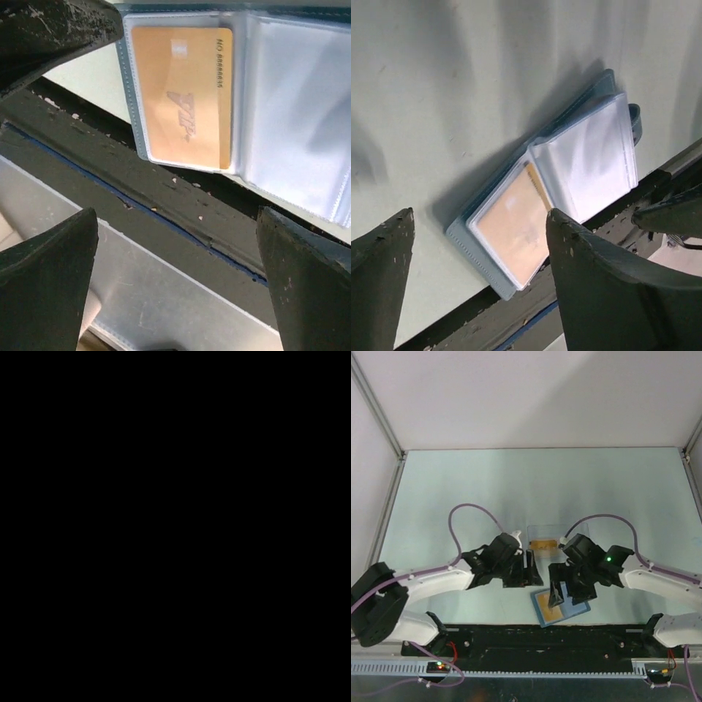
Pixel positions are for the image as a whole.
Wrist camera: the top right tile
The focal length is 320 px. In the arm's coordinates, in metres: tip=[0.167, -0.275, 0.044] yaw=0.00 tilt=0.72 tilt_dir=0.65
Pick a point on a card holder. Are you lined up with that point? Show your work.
Card holder: at (551, 197)
Where the gripper would land if lowered straight down: (442, 185)
Offset right in the image: about 0.077 m
Offset up in the image: about -0.029 m
Image right, in the arm's axes = (cos(yaw), sin(yaw)) = (cos(0.00), sin(0.00)) = (1.000, 0.000)
Image up, in the arm's axes = (-sin(yaw), cos(yaw)) = (0.000, 1.000)
Move = offset right * image right + offset up * image up = 0.077 * (1.000, 0.000) + (-0.029) * (0.000, 1.000) = (0.077, -0.029) m
New position = tip + move = (0.167, -0.275) + (0.077, -0.029) = (0.244, -0.304) m
Length of the move = sqrt(0.077^2 + (-0.029)^2) = 0.082 m
Lined up (within 0.02 m)? 0.082 >= 0.02, so no
